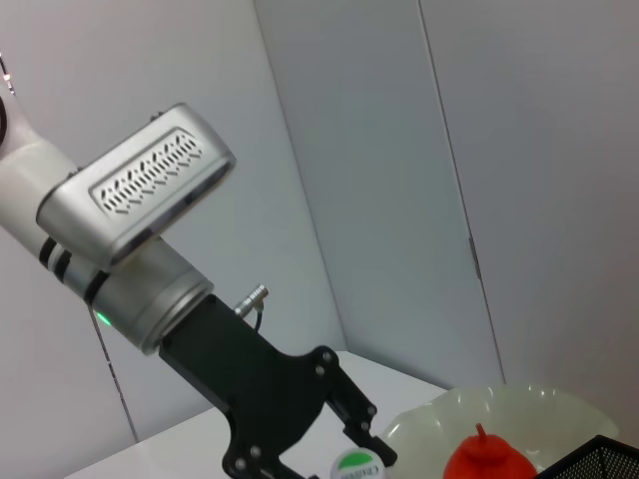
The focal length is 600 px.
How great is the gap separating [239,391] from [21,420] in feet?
2.014

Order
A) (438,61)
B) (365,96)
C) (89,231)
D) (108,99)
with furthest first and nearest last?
1. (108,99)
2. (365,96)
3. (438,61)
4. (89,231)

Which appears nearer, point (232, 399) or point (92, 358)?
point (232, 399)

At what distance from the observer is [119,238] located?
0.949 feet

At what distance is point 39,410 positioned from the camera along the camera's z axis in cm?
82.3

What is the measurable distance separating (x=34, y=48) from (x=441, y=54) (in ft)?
1.742

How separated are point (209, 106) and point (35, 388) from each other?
1.515 feet

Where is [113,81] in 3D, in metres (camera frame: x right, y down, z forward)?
(-0.292, -0.219, 0.837)

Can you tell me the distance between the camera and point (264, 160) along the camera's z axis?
0.951m

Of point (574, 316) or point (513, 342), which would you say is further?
point (513, 342)

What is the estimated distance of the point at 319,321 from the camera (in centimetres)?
101.7

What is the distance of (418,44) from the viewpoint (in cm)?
62.4

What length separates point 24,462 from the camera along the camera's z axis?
2.682 feet

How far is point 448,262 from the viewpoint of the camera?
0.697 meters

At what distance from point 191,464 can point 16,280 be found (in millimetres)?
331

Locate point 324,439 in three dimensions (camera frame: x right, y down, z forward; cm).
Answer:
(-0.2, 24.3, 74.1)

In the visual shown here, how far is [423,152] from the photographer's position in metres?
0.672

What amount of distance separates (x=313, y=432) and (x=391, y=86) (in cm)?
43.4

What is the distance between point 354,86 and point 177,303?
489 millimetres

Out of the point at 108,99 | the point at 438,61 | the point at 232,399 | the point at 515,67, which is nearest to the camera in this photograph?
the point at 232,399

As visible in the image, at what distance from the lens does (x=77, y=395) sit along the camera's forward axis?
847 mm

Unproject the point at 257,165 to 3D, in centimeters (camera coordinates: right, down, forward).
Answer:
(-10.8, -11.9, 94.6)
